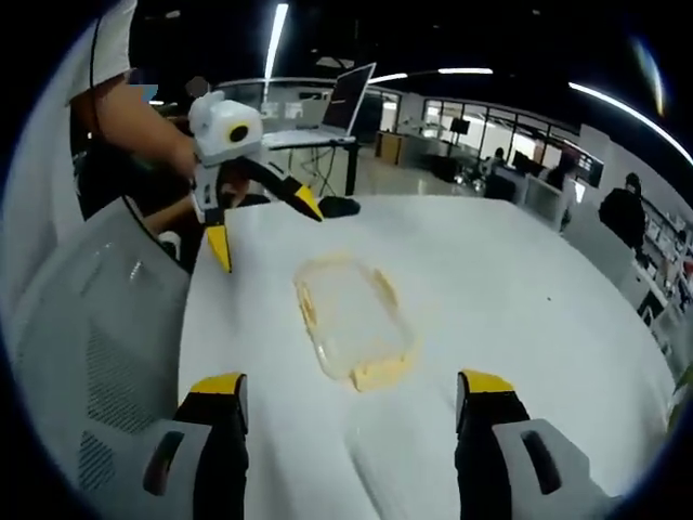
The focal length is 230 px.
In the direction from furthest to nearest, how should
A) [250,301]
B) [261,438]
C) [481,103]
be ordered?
1. [481,103]
2. [250,301]
3. [261,438]

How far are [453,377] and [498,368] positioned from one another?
0.07 meters

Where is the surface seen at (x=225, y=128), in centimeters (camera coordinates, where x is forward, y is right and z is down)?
(18.2, -12.9, -14.4)

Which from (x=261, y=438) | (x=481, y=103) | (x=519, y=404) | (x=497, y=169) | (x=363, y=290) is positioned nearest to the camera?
(x=519, y=404)

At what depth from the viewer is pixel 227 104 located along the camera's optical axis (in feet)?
0.58

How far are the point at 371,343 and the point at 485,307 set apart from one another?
19.0 cm

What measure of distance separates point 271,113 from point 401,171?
10.945ft

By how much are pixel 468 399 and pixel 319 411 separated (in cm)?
14.3

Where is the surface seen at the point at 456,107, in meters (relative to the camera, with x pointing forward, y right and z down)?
(4.124, 2.579, -3.833)

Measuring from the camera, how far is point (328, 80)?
4.05 m

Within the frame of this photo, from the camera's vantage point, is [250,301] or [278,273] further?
[278,273]

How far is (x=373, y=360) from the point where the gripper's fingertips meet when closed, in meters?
0.10

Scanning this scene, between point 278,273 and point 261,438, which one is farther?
point 278,273

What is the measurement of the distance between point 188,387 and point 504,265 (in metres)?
0.55

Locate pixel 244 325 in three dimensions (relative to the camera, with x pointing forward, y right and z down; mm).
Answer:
(237, -121, 68)

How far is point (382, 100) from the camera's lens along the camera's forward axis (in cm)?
457.9

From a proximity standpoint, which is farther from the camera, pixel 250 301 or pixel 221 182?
pixel 250 301

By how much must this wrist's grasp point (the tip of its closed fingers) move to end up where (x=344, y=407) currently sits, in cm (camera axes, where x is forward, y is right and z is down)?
(4.9, -1.6, 7.1)

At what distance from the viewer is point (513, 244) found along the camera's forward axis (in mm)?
493

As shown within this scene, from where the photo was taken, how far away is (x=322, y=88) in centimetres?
414.1

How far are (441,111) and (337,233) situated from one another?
5.95m

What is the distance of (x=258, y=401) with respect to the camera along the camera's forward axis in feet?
0.56

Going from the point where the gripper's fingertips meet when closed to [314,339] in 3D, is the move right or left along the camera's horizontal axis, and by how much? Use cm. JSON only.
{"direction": "left", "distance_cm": 4.9}

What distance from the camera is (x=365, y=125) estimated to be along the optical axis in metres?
4.92

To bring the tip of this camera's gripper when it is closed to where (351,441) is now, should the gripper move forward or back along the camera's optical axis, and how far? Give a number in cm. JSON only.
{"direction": "forward", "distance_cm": 2.4}

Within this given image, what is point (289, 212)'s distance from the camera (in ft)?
1.59

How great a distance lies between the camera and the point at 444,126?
4.54 meters
